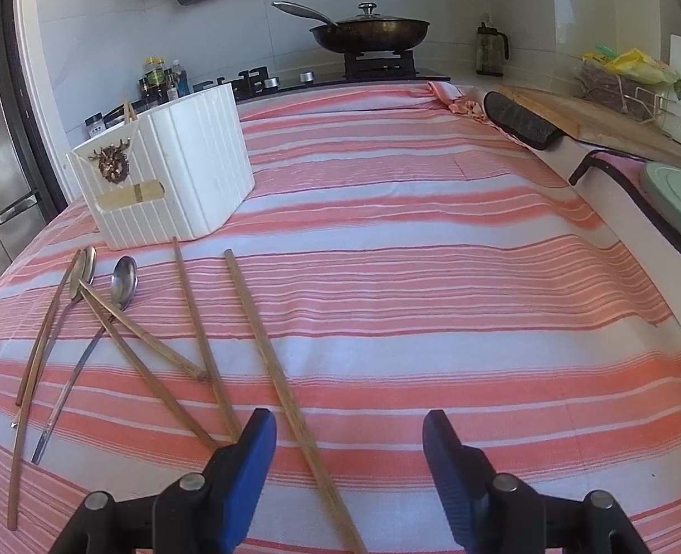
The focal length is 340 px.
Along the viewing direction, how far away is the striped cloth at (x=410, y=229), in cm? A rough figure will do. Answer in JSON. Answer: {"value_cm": 26}
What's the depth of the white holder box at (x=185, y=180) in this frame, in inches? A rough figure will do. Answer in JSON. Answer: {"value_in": 10}
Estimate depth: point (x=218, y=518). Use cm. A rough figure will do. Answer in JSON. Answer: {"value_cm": 6}
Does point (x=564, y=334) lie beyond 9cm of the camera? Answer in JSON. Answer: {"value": true}
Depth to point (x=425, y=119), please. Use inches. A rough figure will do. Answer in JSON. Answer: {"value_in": 22}
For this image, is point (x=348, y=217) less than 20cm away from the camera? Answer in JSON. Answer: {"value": false}
